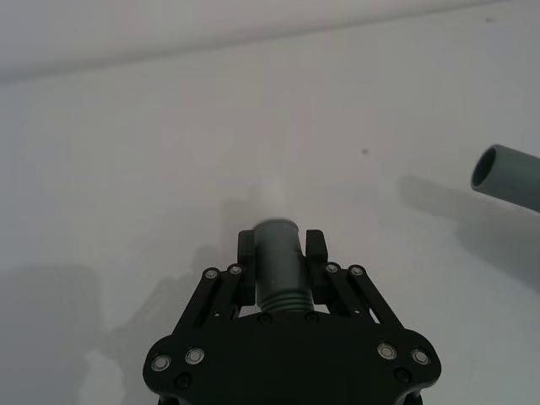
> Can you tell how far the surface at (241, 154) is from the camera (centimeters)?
23.9 centimeters
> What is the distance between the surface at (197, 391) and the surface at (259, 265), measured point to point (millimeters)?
75 millimeters
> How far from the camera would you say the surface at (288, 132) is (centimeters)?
25.4 centimeters
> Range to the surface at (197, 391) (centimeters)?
9.0 centimeters
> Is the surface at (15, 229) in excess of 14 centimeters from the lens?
yep
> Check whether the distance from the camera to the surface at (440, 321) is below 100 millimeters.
nope
